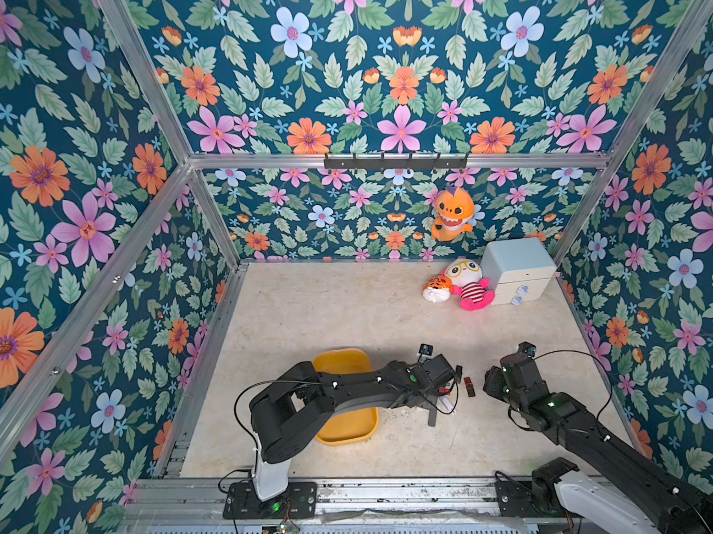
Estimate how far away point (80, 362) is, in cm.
64.6
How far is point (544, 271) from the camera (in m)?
1.021
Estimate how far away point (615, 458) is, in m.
0.498
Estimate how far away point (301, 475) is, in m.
0.794
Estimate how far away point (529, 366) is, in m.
0.651
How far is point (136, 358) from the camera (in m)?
0.796
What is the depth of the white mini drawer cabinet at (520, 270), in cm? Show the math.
Edge pixels: (510, 238), (529, 301)
Actual span ≈ 21.1 cm
Span in pixels = sqrt((529 - 510)^2 + (301 - 238)^2) = 66 px
Focal length ≈ 340 px
Distance = focal length * actual span / span in pixels = 340 * 21.1 / 66 = 108.7 cm
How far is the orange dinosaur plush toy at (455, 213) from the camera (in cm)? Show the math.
Edge pixels: (437, 213), (473, 213)
Actual span ≈ 10.6 cm
Span in pixels = 473 - 437 = 36 px
Distance = focal length * actual span / span in pixels = 340 * 10.6 / 36 = 100.1 cm
